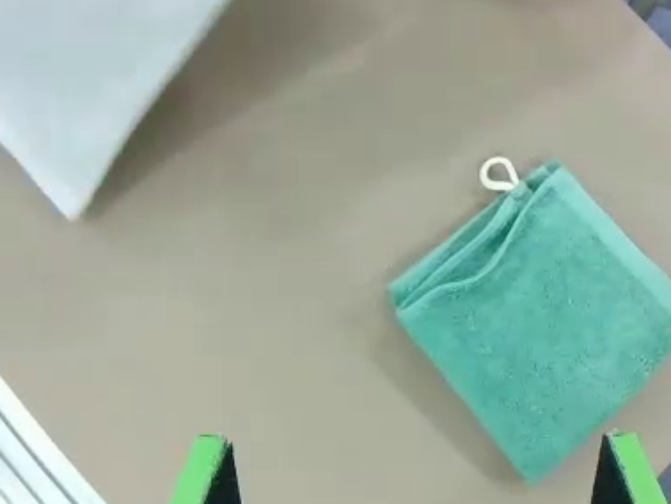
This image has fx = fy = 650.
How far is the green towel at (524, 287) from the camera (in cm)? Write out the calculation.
Real span: about 17.6 cm
Endpoints: (471, 220), (620, 407)
Span in the image = sqrt((620 - 471)^2 + (407 - 220)^2) = 239 px
Distance from the camera = focal length * real span / span in the image = 650 * 17.6 / 239 = 47.9 cm
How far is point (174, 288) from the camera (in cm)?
45.1
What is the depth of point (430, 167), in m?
0.483
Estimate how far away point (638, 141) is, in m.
0.509
